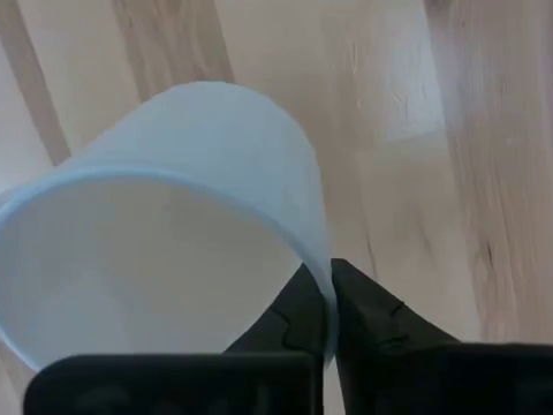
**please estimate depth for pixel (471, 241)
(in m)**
About 0.176 m from the camera.

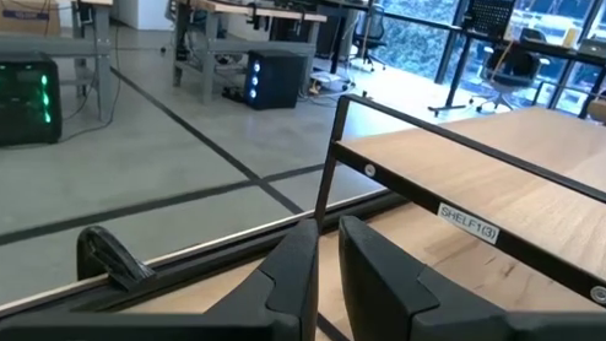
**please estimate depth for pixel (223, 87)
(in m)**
About 3.427 m from the camera.

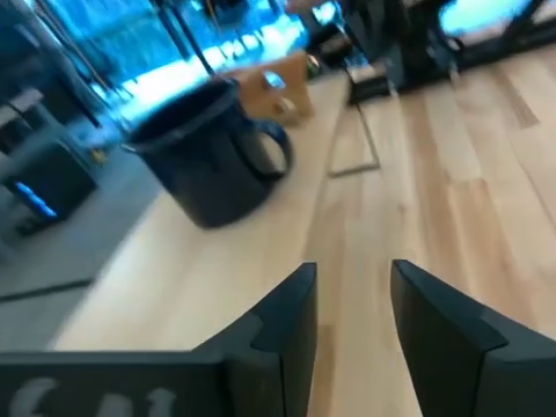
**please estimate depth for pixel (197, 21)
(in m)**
About 3.825 m from the camera.

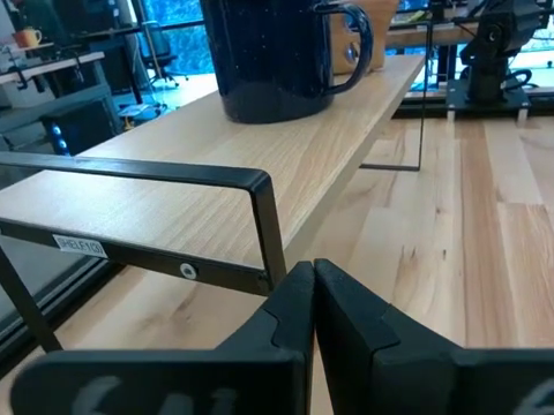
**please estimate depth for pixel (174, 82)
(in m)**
About 4.594 m from the camera.

